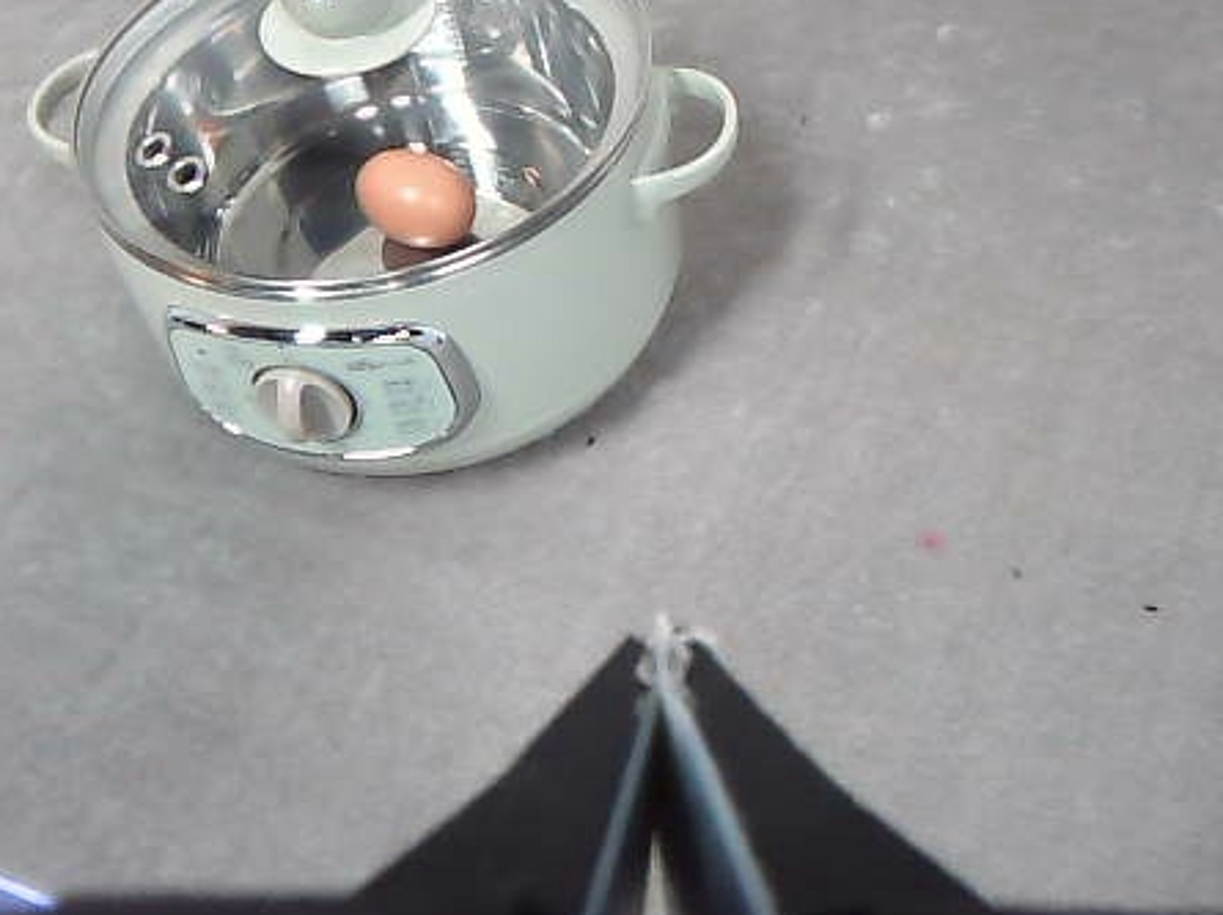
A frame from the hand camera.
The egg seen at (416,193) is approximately 4.8 centimeters in width.
